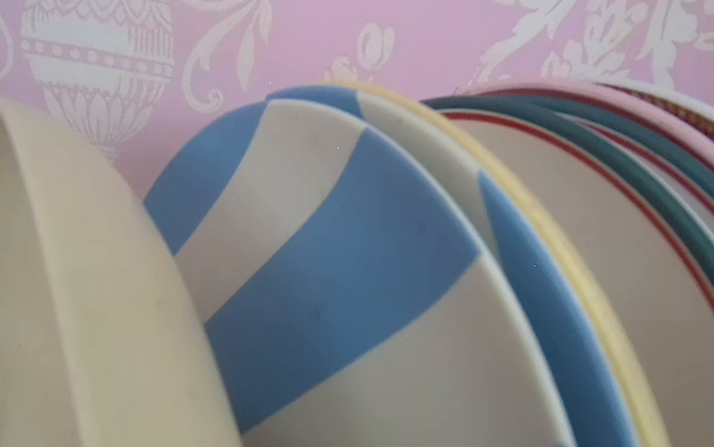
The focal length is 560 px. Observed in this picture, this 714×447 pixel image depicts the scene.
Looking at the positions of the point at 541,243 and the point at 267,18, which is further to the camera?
the point at 267,18

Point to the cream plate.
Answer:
(97, 394)

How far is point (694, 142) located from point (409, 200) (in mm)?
87

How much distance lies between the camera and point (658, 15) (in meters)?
0.362

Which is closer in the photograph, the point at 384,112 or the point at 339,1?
the point at 384,112

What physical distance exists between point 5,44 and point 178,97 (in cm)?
9.5

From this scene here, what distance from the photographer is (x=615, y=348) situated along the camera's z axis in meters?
0.091

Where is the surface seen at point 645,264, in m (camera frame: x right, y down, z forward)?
(0.064, 0.009, 0.139)

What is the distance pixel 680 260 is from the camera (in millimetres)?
133

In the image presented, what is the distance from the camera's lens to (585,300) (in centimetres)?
9.2

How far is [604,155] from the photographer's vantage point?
146 millimetres

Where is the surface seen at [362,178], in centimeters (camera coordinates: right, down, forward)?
(0.0, -0.8, 11.5)

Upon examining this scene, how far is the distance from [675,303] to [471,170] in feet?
0.203

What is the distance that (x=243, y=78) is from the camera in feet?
1.075

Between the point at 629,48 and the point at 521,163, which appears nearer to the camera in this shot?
the point at 521,163

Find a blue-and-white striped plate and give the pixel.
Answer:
(367, 351)

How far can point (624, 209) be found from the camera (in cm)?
14.2

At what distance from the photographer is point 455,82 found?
358mm

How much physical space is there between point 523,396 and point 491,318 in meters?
0.012
